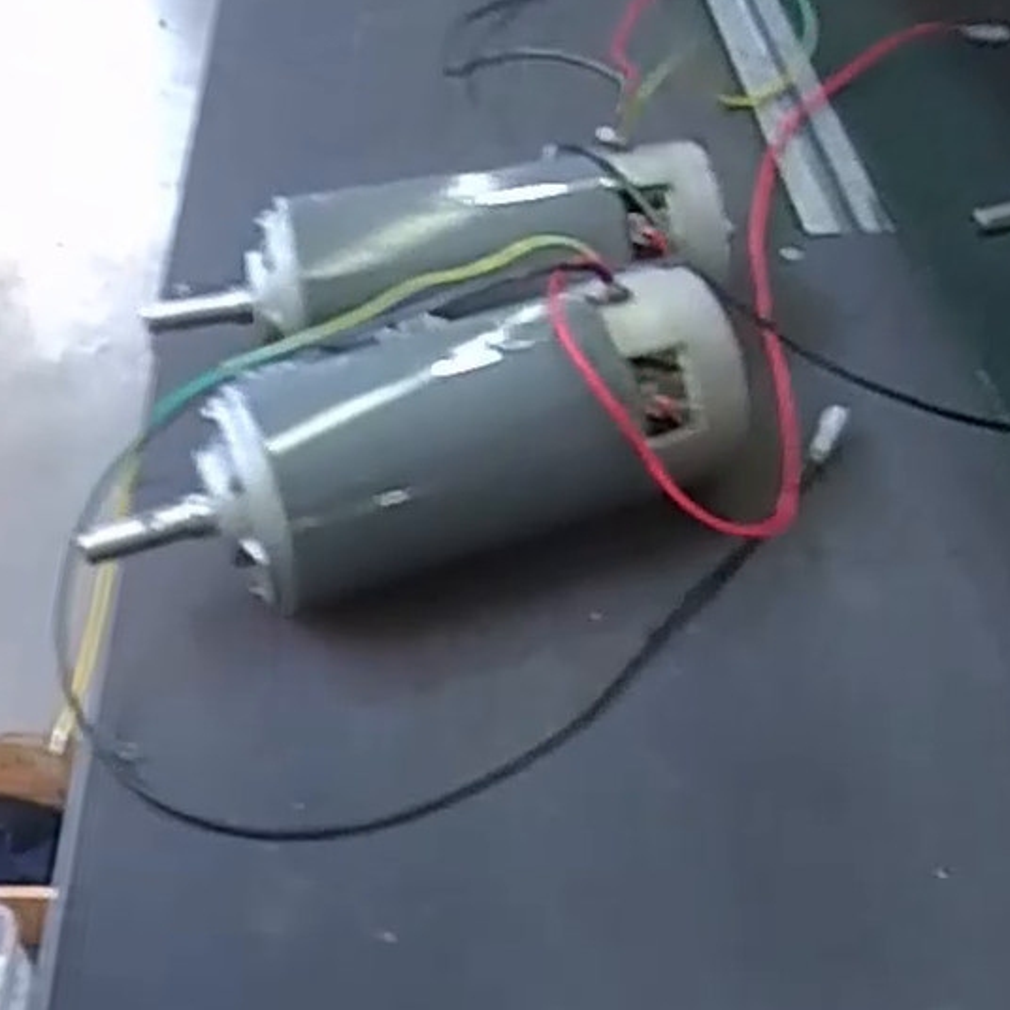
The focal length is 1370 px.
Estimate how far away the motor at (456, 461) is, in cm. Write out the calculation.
Edge pixels: (82, 557), (740, 339)
Real size: about 24.6 cm
Apparent size = sqrt((740 - 82)^2 + (557 - 339)^2) = 693 px
Depth = focal length * real size / apparent size = 1370 * 24.6 / 693 = 48.6 cm
